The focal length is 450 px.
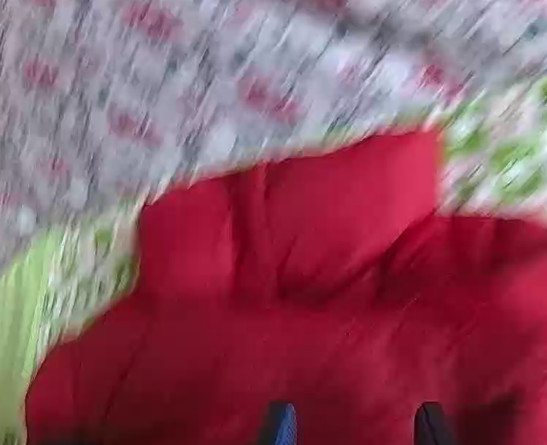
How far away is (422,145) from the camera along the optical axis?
28.7 centimetres

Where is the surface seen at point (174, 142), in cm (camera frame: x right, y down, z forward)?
(-9.9, -8.1, 43.7)

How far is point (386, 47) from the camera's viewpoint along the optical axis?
0.327 metres

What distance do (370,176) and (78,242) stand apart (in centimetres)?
40.0

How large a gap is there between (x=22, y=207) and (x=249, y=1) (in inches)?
16.87

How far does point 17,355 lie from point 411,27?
0.601 m

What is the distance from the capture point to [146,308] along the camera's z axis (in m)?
0.338

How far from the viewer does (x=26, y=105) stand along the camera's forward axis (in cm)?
43.5

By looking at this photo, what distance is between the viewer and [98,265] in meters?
0.497

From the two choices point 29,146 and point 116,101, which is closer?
point 116,101

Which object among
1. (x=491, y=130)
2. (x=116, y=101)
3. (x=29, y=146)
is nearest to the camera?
(x=491, y=130)

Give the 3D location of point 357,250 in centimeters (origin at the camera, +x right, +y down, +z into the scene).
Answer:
(5.1, 1.7, 27.0)

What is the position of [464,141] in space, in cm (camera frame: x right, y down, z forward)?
(13.8, -6.3, 30.8)

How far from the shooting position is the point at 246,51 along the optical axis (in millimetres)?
357

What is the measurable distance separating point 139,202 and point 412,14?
33.0cm

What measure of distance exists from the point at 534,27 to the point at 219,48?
24.9cm

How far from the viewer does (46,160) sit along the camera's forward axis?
19.29 inches

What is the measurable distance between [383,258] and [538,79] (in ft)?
0.619

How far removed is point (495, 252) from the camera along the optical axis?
0.223m

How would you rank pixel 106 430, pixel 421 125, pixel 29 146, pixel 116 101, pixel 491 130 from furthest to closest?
pixel 29 146
pixel 116 101
pixel 421 125
pixel 491 130
pixel 106 430

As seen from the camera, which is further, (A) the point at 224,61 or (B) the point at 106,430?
(A) the point at 224,61

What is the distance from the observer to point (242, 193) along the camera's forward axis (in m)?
0.343

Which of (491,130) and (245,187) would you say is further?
(245,187)
